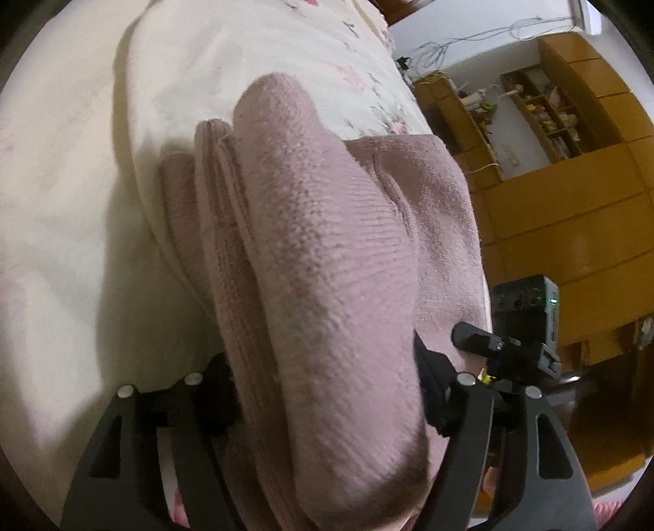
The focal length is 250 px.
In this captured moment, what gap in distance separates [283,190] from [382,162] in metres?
0.117

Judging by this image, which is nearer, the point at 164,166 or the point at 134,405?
the point at 134,405

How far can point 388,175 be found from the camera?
0.161 m

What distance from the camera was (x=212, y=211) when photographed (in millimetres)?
76

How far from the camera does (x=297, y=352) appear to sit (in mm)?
60

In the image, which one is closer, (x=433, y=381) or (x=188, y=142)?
(x=433, y=381)

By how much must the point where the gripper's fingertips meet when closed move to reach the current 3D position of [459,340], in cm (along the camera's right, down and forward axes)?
(10.3, 2.0, 4.2)

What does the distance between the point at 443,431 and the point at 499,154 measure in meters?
2.539

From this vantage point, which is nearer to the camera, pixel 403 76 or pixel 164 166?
pixel 164 166

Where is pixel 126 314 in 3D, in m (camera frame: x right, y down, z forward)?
(-0.088, 0.019, 0.083)

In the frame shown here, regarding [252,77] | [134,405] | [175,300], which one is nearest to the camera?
[134,405]

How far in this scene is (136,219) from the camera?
0.301 ft

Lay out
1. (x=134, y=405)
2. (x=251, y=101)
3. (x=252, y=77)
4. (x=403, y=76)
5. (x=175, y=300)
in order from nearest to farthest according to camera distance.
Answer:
(x=134, y=405), (x=251, y=101), (x=175, y=300), (x=252, y=77), (x=403, y=76)

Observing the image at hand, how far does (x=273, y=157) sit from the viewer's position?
0.232 feet

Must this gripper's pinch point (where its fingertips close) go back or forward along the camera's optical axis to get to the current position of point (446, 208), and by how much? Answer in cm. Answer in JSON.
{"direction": "forward", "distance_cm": 3.8}

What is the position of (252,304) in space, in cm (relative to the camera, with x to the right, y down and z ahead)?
(-2.2, 1.0, 7.2)

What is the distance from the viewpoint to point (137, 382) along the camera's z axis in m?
0.079

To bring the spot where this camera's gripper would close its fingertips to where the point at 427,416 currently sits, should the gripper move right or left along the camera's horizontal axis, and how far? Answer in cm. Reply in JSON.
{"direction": "right", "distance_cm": 3.4}

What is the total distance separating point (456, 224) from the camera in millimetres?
172

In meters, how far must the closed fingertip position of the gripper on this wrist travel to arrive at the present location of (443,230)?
0.112

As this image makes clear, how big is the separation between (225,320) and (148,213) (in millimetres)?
71

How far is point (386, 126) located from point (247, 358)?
40.1cm

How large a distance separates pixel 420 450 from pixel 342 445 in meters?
0.029

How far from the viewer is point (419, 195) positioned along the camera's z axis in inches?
6.45

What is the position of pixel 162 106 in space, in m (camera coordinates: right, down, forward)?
(-0.090, -0.090, 0.093)

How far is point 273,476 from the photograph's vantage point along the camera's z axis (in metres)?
0.065

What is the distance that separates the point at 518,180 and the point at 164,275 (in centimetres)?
186.6
